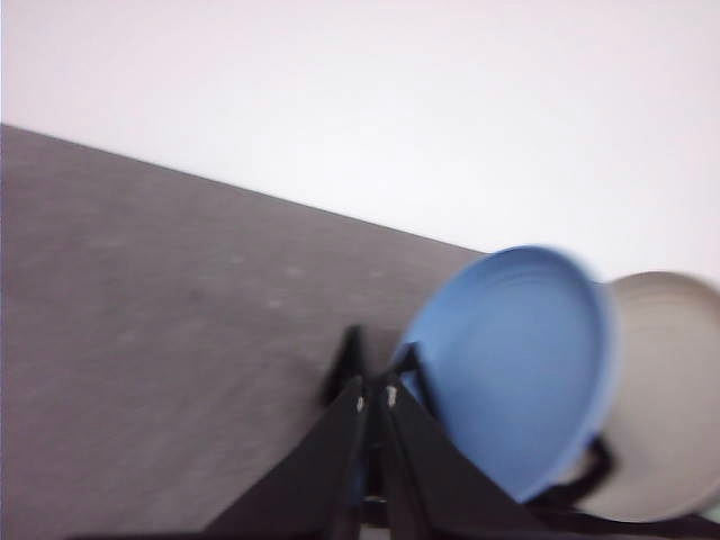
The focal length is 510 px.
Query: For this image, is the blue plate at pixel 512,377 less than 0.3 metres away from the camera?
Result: No.
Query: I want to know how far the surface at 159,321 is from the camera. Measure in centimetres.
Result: 44.9 centimetres.
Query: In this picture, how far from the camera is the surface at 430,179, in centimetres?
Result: 76.1 centimetres.
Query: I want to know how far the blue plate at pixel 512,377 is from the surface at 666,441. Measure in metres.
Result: 0.134 metres.
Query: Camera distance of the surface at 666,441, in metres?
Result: 0.395 metres.
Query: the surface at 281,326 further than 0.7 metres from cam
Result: No.
